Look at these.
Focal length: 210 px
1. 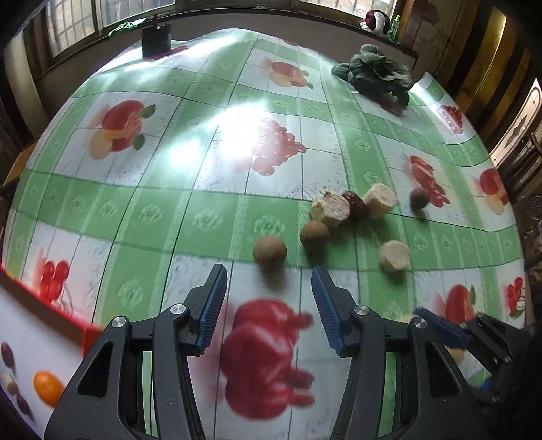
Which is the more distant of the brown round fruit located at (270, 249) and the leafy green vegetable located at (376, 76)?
Ranking the brown round fruit located at (270, 249) and the leafy green vegetable located at (376, 76) by depth, the farther comes out as the leafy green vegetable.
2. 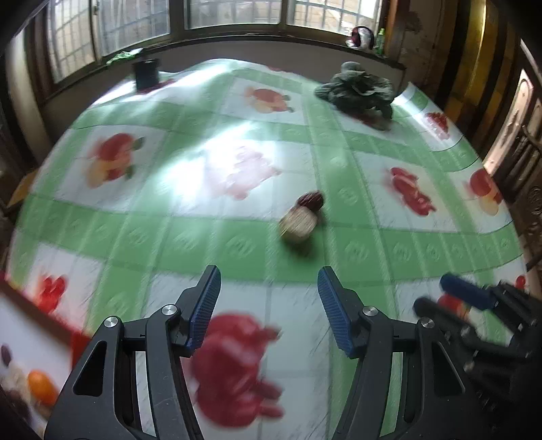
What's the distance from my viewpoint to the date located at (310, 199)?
Along the camera's viewing axis, the date located at (310, 199) is 18.2 cm out.
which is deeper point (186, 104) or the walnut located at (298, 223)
Given point (186, 104) and the walnut located at (298, 223), the farther one from the lens is point (186, 104).
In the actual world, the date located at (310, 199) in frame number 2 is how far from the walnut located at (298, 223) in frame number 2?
The actual distance between the date located at (310, 199) in frame number 2 and the walnut located at (298, 223) in frame number 2 is close to 3.0 cm.
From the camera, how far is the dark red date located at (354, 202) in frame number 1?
The dark red date located at (354, 202) in frame number 1 appears at a camera distance of 16.1 cm.
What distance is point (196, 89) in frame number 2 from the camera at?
The distance from the camera to point (196, 89) in frame number 2 is 29.8 cm.
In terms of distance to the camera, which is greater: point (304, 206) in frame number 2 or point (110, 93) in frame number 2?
As for point (304, 206) in frame number 2 and point (110, 93) in frame number 2, the farther away is point (110, 93) in frame number 2.
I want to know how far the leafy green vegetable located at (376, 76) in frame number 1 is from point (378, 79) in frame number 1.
A straight line from the leafy green vegetable located at (376, 76) in frame number 1 to point (378, 79) in frame number 1 would be 0.7 cm long.
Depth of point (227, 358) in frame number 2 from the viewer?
Measured from the camera, point (227, 358) in frame number 2 is 11.7 cm away.
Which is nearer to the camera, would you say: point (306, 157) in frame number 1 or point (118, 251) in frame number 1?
Comparing point (306, 157) in frame number 1 and point (118, 251) in frame number 1, the smaller distance from the camera belongs to point (118, 251) in frame number 1.
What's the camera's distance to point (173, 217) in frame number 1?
The camera is separated from point (173, 217) in frame number 1 by 15.9 cm.
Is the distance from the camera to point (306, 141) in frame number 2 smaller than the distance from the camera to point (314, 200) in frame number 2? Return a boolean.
False
